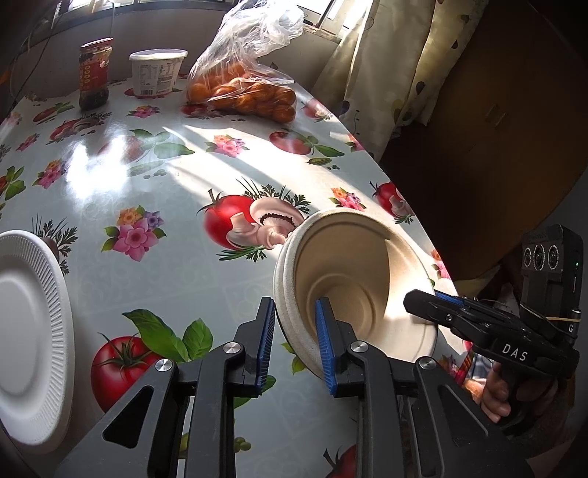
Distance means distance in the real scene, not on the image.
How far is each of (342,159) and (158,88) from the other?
371 millimetres

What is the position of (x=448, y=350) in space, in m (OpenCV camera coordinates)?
(0.193, 0.129, 0.208)

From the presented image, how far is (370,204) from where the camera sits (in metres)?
0.307

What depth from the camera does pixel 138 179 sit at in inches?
7.40

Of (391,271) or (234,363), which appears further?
(391,271)

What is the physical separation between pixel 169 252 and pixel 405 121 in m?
0.990

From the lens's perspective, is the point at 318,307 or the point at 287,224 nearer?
the point at 318,307

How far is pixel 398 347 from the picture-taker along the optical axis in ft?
0.475

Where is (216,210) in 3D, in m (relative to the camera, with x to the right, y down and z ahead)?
(-0.072, -0.034, 0.203)

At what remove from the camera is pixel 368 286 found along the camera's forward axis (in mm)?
183

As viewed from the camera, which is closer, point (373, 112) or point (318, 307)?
point (318, 307)

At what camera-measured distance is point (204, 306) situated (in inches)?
5.95

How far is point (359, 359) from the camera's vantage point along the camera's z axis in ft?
0.235

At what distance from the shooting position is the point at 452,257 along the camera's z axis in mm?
812

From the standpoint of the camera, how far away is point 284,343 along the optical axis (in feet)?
0.515

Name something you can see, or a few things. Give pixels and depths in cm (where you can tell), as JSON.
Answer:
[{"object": "white ribbed plate", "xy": [26, 313]}, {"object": "white tub", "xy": [158, 72]}, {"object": "dark jar", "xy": [94, 74]}, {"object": "flowered table", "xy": [165, 184], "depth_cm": 19.8}, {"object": "bowl", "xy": [353, 265], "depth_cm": 18.0}]

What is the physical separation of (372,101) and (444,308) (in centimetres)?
53.8

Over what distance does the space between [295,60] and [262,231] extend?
0.672 m
